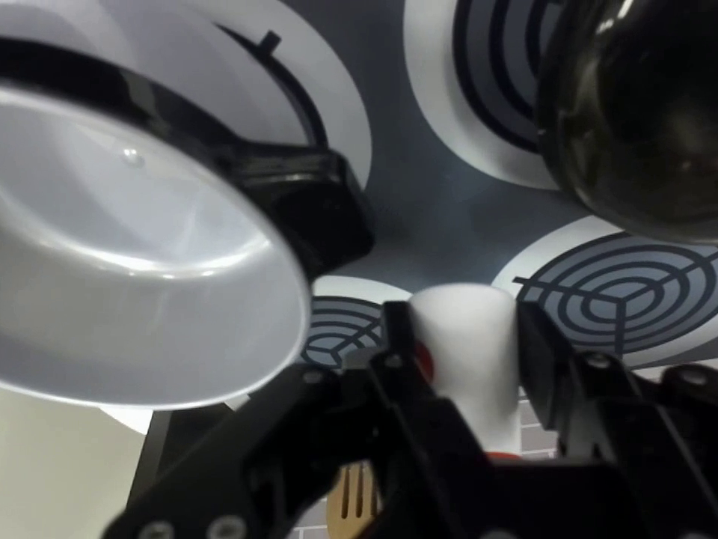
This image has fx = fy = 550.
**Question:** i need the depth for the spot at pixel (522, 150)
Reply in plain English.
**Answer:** Approximately 17.5 centimetres.

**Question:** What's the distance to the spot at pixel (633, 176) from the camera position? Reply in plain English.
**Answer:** 13.2 centimetres.

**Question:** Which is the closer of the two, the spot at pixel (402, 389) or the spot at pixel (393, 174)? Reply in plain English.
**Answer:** The spot at pixel (402, 389) is nearer the lens.

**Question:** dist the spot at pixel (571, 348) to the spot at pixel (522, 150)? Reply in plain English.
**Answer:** About 7.0 centimetres apart.

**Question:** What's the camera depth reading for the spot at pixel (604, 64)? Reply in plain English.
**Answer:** It's roughly 11.3 centimetres from the lens.

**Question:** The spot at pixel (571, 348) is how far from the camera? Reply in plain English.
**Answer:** Looks like 13.6 centimetres.

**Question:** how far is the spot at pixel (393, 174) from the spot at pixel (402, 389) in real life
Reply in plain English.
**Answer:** Just about 9.0 centimetres.

